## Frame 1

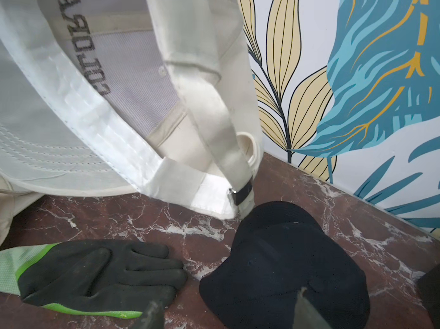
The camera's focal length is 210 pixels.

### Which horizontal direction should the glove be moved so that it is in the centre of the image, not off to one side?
right

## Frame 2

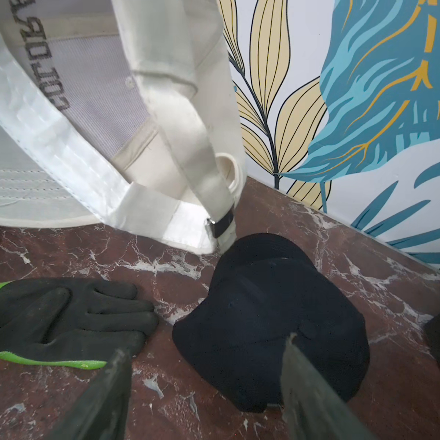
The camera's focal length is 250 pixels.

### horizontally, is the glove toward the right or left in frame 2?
left

